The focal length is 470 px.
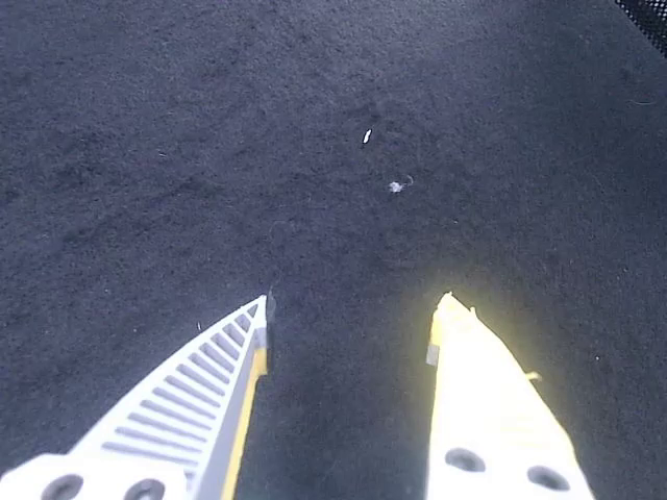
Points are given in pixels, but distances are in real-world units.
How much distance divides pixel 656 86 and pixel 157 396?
0.38 meters

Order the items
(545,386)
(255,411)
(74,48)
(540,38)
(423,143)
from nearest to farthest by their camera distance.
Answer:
(255,411)
(74,48)
(545,386)
(423,143)
(540,38)

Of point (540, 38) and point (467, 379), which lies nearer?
point (467, 379)

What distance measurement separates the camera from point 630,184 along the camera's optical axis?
11.08 inches

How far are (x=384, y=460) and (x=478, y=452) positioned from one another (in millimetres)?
114

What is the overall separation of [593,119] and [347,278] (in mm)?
202

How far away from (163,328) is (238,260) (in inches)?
1.46

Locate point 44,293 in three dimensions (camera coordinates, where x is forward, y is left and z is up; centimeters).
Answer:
(16.0, 9.3, -1.7)

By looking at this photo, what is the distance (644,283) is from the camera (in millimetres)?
258

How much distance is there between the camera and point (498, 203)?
241 millimetres

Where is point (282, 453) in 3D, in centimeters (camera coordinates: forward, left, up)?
(16.9, 1.4, -7.5)

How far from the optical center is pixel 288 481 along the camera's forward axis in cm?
16.7

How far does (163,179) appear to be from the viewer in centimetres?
18.6

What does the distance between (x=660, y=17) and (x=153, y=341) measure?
410mm

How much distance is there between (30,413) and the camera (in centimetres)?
14.7

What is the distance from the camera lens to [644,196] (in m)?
0.28

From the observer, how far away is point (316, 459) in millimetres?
172

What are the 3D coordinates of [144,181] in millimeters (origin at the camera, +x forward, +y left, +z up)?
(183, 68, 24)

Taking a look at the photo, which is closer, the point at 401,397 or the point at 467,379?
the point at 467,379

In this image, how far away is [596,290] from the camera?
0.24 m

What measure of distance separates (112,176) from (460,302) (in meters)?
0.15

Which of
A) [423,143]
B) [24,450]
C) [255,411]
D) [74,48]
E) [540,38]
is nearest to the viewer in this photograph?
[24,450]

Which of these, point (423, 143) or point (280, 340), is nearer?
point (280, 340)
